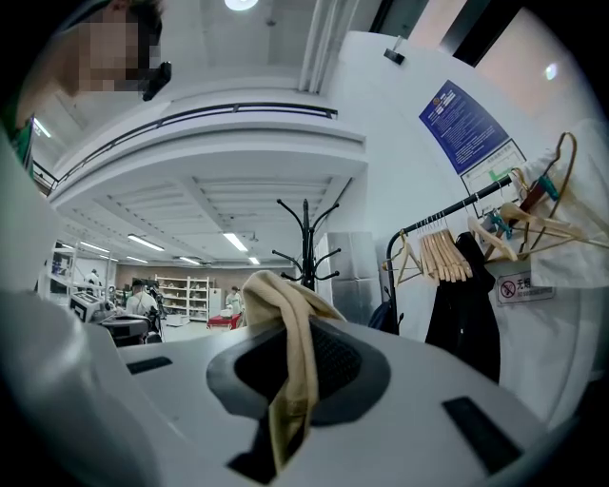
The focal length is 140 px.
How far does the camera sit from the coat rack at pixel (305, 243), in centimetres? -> I'd say 65.6 centimetres.
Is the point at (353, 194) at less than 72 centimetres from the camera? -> No.
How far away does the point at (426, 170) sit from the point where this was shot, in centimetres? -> 59.2 centimetres from the camera.
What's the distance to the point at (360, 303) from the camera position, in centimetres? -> Somewhere near 85.4 centimetres.
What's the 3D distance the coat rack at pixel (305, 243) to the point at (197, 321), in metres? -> Close to 6.454 metres.
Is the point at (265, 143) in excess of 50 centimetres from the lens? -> Yes.
